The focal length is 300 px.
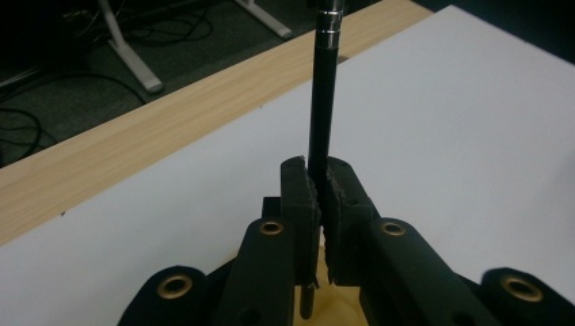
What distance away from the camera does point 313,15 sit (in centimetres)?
171.7

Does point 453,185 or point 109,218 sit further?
point 453,185

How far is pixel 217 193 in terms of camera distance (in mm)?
256

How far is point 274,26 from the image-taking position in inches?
62.36

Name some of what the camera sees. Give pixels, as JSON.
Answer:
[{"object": "thin black pen", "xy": [322, 107]}]

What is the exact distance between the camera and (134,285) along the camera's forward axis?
20.9 centimetres

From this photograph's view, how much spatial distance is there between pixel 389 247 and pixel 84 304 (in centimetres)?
22.5

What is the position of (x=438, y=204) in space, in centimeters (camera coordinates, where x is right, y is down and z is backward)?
(13.7, 3.7, -26.6)

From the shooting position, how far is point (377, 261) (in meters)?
0.066

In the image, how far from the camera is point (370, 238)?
0.071 m

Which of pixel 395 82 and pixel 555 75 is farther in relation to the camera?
pixel 555 75

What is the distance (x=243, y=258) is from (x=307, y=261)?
27 millimetres

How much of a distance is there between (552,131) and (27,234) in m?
0.517

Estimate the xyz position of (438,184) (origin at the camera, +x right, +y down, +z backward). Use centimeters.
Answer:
(14.3, 2.0, -27.9)

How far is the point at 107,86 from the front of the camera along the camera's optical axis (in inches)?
50.71

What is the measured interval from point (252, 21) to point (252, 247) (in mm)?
1788

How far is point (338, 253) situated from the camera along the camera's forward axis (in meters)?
0.081

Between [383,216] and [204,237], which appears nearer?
[204,237]
